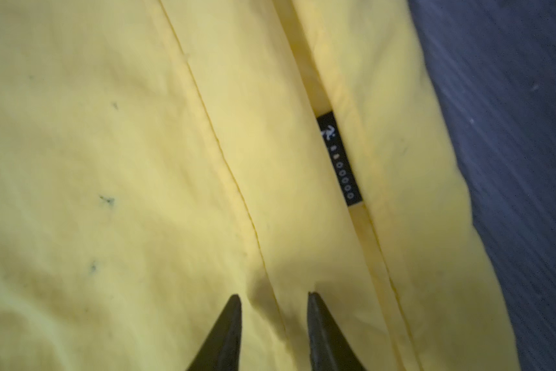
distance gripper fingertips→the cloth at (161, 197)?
Something like 0.067 m.
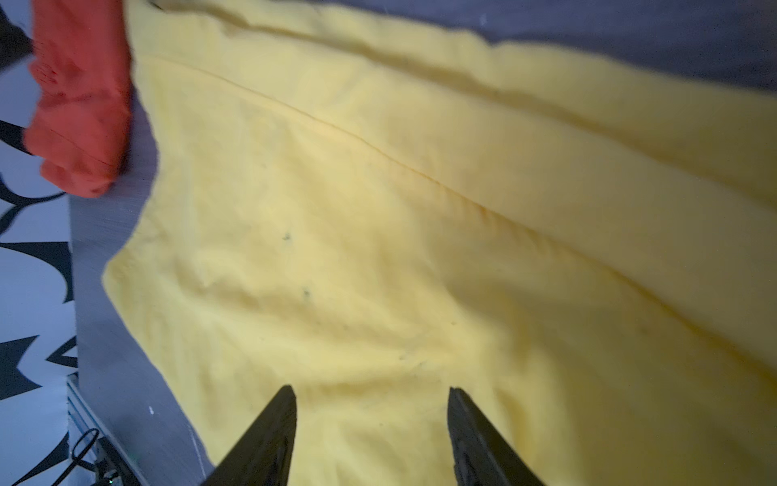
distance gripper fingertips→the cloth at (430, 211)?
Something like 0.079 m.
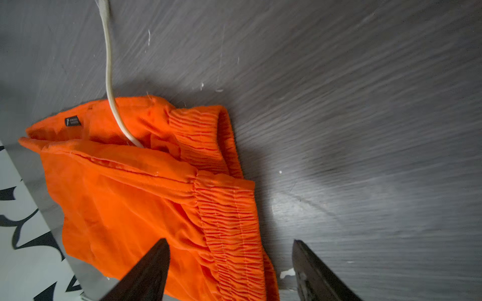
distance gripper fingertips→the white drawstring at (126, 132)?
Something like 0.145 m.
